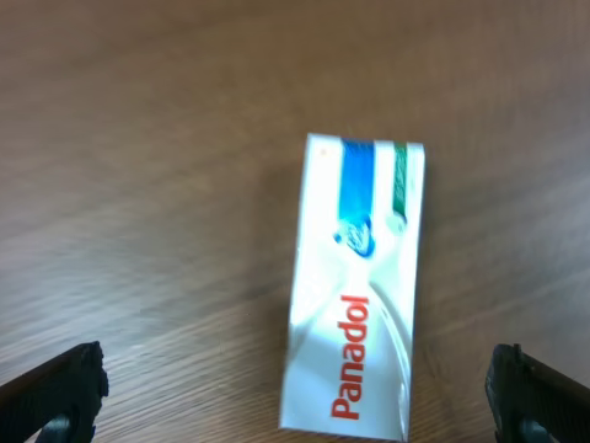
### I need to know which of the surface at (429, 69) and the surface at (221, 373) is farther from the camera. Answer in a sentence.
It's the surface at (429, 69).

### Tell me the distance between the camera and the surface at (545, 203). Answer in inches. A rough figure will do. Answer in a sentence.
It's about 8 inches away.

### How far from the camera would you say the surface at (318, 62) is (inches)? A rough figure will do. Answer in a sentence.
The surface at (318, 62) sits about 8 inches away.

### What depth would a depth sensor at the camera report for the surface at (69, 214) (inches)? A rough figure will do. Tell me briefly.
About 8 inches from the camera.

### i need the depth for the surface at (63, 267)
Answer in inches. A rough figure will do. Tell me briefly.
7 inches.

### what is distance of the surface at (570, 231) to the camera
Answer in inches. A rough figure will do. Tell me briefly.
About 8 inches from the camera.

